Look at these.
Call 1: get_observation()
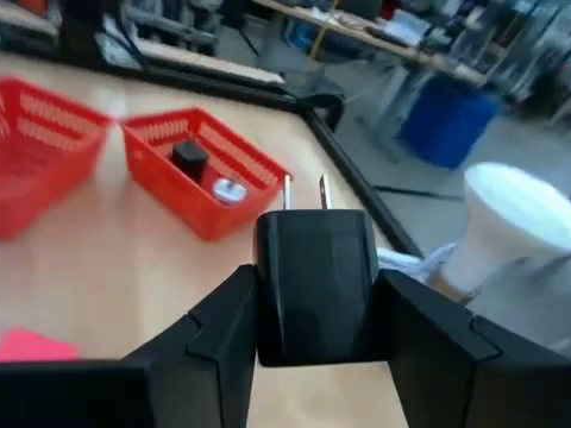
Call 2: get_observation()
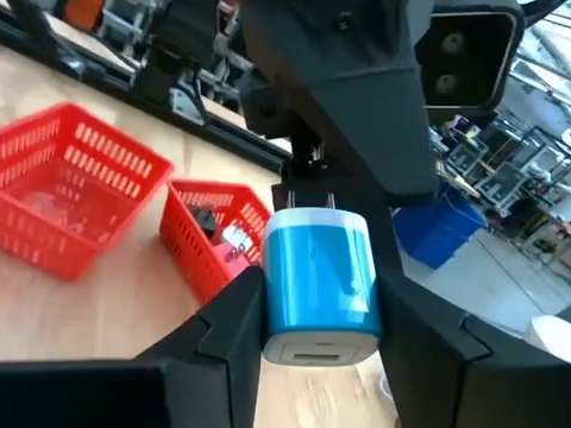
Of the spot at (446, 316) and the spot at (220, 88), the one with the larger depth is the spot at (220, 88).
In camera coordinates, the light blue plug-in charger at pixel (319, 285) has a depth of 0.089 meters.
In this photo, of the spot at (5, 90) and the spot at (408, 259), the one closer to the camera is the spot at (5, 90).
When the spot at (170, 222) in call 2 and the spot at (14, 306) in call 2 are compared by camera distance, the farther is the spot at (170, 222) in call 2.
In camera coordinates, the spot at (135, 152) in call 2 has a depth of 0.369 meters.
